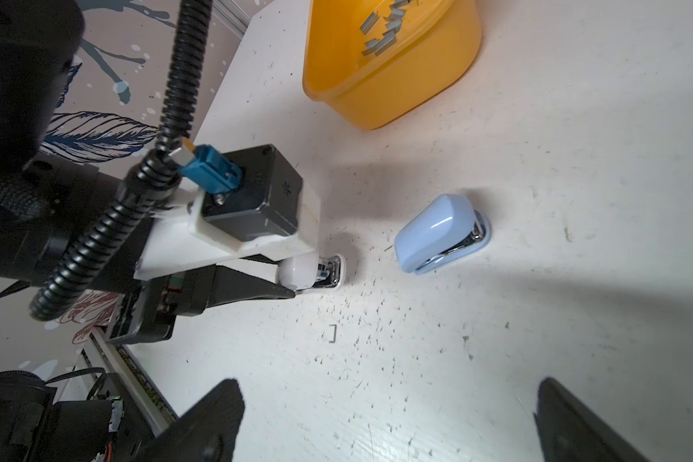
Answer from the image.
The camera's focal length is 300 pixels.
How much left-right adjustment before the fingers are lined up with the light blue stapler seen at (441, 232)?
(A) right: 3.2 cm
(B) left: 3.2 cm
(A)

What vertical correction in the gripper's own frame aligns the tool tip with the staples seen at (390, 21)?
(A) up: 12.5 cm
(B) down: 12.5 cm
(A)

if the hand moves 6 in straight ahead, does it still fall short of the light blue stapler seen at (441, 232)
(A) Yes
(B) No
(B)

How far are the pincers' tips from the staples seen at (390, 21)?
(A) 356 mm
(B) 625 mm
(A)

